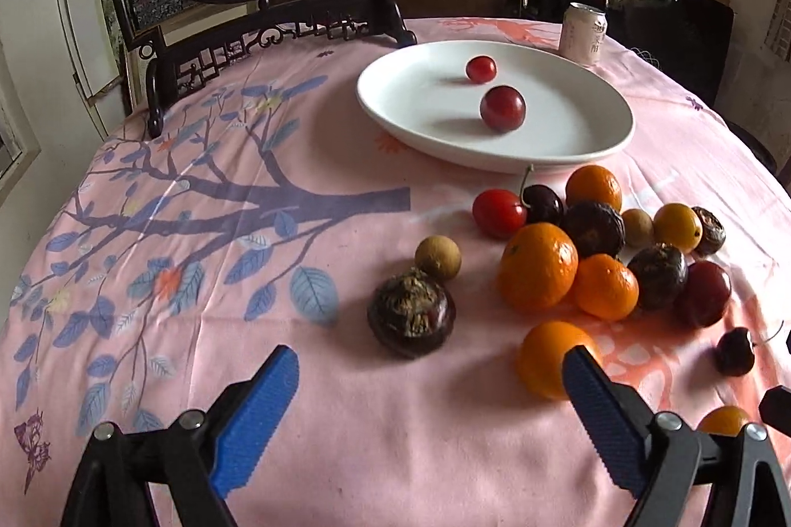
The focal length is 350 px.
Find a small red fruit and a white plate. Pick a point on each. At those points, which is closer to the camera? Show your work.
Small red fruit: at (500, 214), depth ≈ 20.0 cm
White plate: at (417, 90), depth ≈ 32.6 cm
Comparison: 20.0 < 32.6
Answer: small red fruit
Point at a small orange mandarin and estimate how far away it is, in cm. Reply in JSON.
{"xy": [547, 342], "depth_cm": 13.9}
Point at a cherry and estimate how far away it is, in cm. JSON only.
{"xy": [503, 108], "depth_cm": 25.3}
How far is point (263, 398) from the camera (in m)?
0.09
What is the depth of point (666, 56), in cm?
135.5
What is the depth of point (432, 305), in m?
0.16
